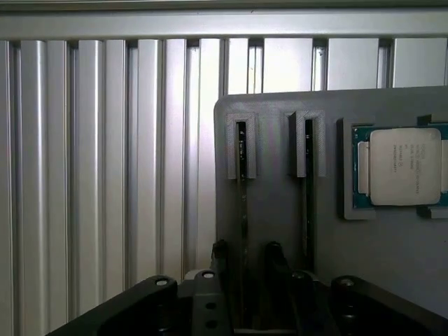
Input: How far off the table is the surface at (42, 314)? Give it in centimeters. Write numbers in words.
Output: zero centimetres
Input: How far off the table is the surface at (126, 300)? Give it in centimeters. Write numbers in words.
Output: nine centimetres
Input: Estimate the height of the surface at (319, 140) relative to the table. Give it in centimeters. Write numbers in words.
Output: three centimetres
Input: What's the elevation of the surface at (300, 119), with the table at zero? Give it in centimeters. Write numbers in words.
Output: three centimetres
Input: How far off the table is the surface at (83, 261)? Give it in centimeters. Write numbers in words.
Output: zero centimetres
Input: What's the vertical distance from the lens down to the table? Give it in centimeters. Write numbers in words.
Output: eighteen centimetres
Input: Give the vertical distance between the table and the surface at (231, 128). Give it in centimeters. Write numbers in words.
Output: three centimetres
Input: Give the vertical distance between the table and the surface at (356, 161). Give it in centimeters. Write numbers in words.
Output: two centimetres
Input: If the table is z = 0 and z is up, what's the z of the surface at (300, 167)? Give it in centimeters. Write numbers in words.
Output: three centimetres
